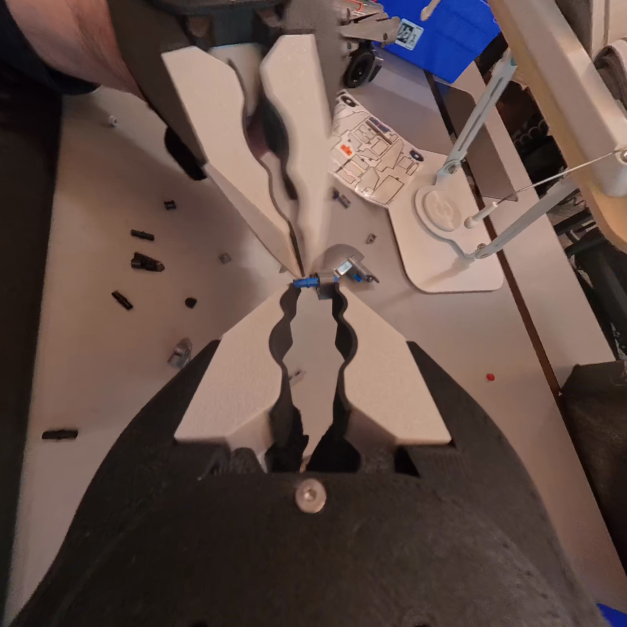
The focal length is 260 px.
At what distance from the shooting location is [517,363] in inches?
12.91

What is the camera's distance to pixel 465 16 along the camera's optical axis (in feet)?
1.34

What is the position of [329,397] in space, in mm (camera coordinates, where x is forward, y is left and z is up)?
(233, -15, -75)

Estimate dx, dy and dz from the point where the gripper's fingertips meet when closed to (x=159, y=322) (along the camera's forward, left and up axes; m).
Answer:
(0.054, 0.121, -0.022)

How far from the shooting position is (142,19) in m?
0.10

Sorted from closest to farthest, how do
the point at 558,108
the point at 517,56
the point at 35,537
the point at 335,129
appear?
the point at 35,537 → the point at 558,108 → the point at 517,56 → the point at 335,129

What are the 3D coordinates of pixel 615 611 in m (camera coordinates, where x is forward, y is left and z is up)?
(0.242, -0.278, -0.274)

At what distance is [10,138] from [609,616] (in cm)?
64.1

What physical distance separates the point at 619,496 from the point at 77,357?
1.750ft

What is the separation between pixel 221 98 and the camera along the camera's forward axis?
108 mm

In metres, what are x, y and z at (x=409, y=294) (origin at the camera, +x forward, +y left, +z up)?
(0.304, -0.110, 0.022)

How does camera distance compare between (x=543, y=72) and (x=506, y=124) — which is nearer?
(x=543, y=72)

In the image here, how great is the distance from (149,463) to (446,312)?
326 mm

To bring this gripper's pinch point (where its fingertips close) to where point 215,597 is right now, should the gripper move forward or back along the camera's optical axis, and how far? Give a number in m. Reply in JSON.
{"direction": "back", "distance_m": 0.114}

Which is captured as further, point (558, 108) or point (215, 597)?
point (558, 108)

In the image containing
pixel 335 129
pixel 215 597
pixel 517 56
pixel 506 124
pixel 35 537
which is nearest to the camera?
pixel 215 597

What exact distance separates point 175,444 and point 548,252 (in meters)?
0.58

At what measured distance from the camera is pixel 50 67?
19.3 centimetres

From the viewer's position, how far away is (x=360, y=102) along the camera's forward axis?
387 millimetres

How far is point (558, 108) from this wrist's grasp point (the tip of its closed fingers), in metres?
0.24

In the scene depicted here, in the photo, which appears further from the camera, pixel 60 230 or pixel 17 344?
pixel 60 230

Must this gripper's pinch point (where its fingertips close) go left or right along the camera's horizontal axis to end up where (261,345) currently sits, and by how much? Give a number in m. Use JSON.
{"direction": "left", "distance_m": 0.018}

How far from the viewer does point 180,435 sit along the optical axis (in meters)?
0.06

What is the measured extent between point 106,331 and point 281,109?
187 mm

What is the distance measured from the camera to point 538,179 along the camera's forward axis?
5.138ft

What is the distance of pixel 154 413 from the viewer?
68 mm

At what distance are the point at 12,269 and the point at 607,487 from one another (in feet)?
1.92
